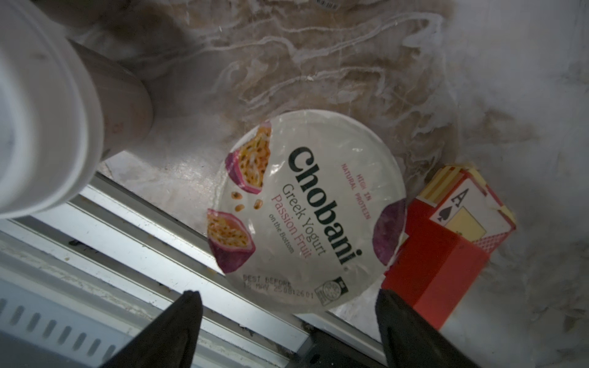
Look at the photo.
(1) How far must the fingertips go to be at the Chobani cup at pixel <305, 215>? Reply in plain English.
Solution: Measured at the fingertips, my distance to the Chobani cup at pixel <305, 215> is 3.7 centimeters.
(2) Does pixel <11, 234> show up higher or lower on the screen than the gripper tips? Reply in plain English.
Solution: Pixel <11, 234> is higher in the image.
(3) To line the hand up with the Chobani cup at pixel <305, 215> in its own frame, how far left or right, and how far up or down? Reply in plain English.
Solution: Aligning the claw with the Chobani cup at pixel <305, 215> in the gripper frame takes 0.7 centimeters to the right and 2.9 centimeters up.
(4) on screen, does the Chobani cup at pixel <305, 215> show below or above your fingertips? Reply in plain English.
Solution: In the image, the Chobani cup at pixel <305, 215> is above the fingertips.
